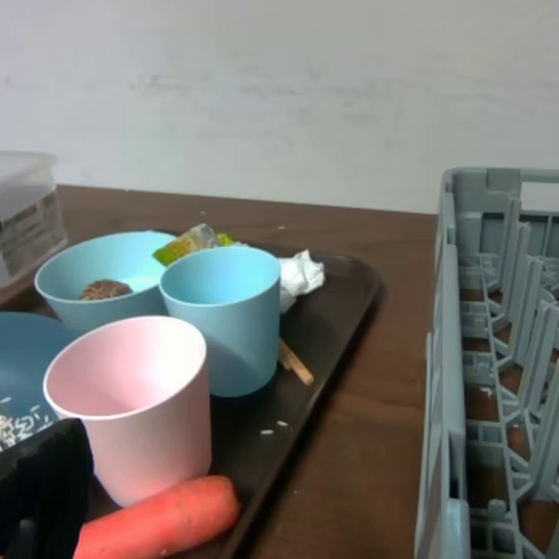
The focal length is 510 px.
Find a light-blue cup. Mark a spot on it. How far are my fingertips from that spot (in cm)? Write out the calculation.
Where the fingertips would meet: pixel (352, 462), depth ≈ 9.5 cm
Light-blue cup: pixel (219, 286), depth ≈ 35.6 cm
Ahead = object depth - fingertip depth = 35.6 - 9.5 = 26.1 cm
Right of the fingertips ≈ -9.4 cm
Down from the fingertips ≈ -2.8 cm
Total distance = sqrt(ahead^2 + right^2 + down^2) = sqrt(26.1^2 + (-9.4)^2 + (-2.8)^2) = 27.9 cm
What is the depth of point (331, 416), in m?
0.331
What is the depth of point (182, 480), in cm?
25.9
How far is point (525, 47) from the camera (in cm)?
51.4
